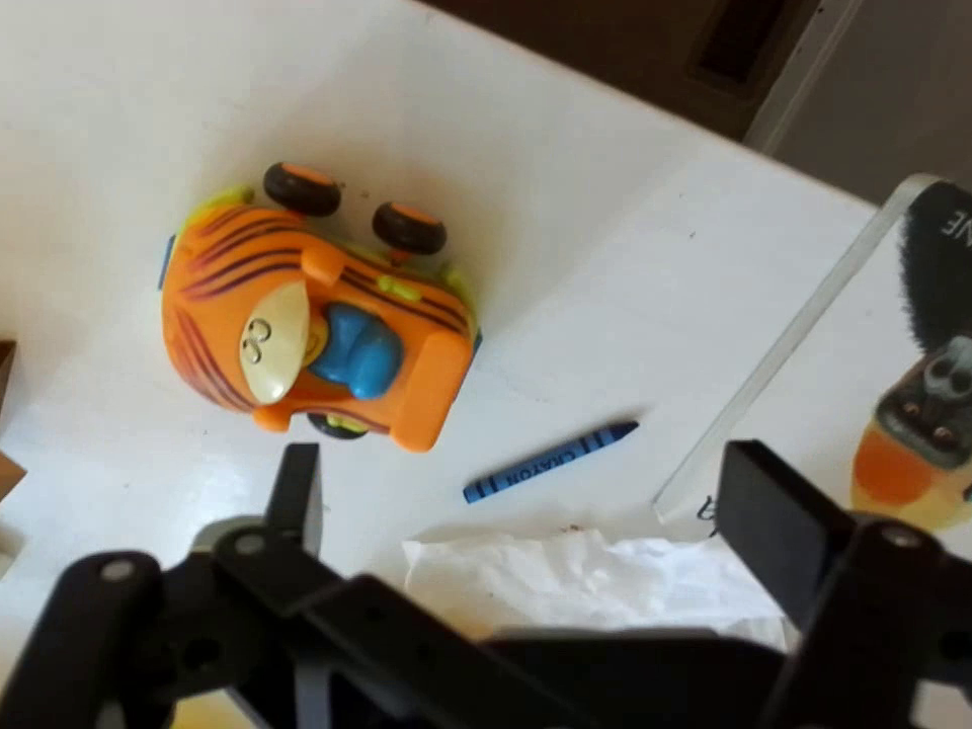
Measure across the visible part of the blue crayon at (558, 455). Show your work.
Real size ≈ 8.5 cm
Edges: (463, 496), (637, 423)
Size in the image = √((637 − 463)² + (496 − 423)²) = 189 px
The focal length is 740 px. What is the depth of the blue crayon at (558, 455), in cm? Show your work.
Distance = focal length × real size ÷ size in the image = 740 × 8.5 ÷ 189 = 33.3 cm
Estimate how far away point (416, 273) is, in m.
0.274
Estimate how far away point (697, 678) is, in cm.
8.7
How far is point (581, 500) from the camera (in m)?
0.352
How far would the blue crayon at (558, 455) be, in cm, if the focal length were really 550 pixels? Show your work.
Distance = focal length × real size ÷ size in the image = 550 × 8.5 ÷ 189 = 24.7 cm
